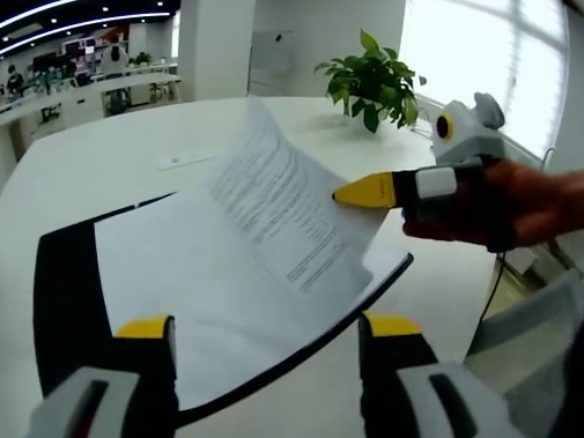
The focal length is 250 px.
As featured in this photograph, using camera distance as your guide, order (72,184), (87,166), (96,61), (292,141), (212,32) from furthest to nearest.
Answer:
1. (96,61)
2. (212,32)
3. (292,141)
4. (87,166)
5. (72,184)

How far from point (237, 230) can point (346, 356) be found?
205mm

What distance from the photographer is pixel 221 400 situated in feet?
0.517

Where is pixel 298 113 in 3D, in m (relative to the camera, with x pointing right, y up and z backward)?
(0.035, 0.425, -0.924)

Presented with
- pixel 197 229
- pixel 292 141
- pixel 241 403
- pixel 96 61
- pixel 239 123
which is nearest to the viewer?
pixel 241 403

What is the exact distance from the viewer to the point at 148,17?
13.944 feet

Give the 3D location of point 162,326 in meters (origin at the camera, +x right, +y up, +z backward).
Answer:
(-0.054, -0.047, -0.086)

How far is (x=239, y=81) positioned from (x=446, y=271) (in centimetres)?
305.0

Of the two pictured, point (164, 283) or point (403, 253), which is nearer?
point (164, 283)

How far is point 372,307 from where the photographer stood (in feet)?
0.853

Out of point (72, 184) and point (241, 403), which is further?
point (72, 184)

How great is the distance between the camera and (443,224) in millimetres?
186

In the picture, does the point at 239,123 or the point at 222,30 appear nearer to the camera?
the point at 239,123

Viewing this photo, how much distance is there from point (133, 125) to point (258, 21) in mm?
3457

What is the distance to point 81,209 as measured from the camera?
29.6 centimetres

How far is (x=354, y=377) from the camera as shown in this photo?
19.2cm

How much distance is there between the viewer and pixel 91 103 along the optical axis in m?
1.370

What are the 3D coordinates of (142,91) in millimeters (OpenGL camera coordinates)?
(-2844, 2462, -3597)

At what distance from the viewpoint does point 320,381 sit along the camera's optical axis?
18.6 cm

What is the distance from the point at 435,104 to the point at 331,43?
1.379m

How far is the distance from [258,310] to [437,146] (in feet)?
0.818

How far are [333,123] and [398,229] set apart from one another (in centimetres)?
63.5

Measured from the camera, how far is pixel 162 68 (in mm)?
3796
